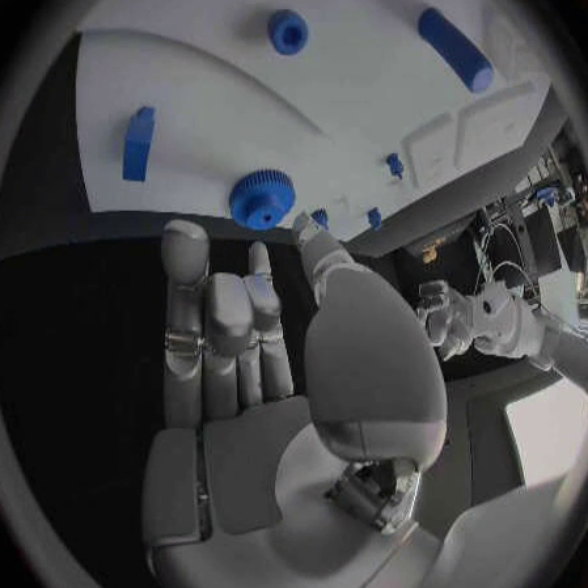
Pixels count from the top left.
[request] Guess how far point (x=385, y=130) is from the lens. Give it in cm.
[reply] 11.1 centimeters.
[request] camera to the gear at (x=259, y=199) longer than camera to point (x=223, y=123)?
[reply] Yes.
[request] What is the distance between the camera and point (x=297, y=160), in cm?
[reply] 12.8 centimeters.
